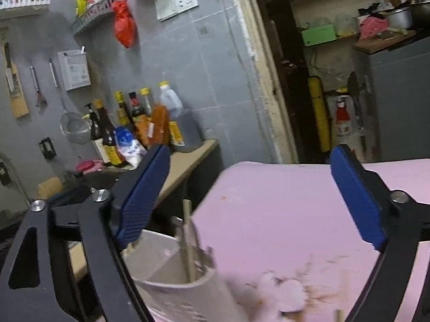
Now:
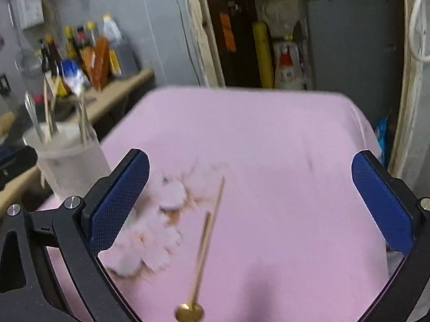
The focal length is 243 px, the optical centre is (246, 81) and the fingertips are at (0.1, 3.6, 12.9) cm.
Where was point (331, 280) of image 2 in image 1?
out of view
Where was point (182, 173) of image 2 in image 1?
[297, 271]
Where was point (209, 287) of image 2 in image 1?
out of view
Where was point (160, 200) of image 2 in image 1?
[277, 303]
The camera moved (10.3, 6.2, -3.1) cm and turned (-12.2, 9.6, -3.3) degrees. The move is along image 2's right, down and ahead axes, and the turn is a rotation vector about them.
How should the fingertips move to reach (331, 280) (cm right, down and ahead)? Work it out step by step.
In image 1: out of view, so can't triangulate
Estimated depth ≈ 15.6 cm
Right of the camera ≈ 7.7 cm
Down from the camera ≈ 18.2 cm
From the fingertips = (right, down, depth) - fingertips = (7.7, 18.2, 15.6) - (0.1, 3.6, 12.9) = (7.6, 14.6, 2.7) cm
Between the fingers? no
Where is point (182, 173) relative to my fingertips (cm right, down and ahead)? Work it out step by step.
In image 1: (297, 271)
Lens distortion: too large to triangulate
Estimated depth ≈ 33.6 cm
Right of the camera ≈ -9.6 cm
Down from the camera ≈ 13.7 cm
From the fingertips = (right, down, depth) - fingertips = (-9.6, 13.7, 33.6) - (0.1, 3.6, 12.9) = (-9.7, 10.1, 20.7) cm
Between the fingers? no
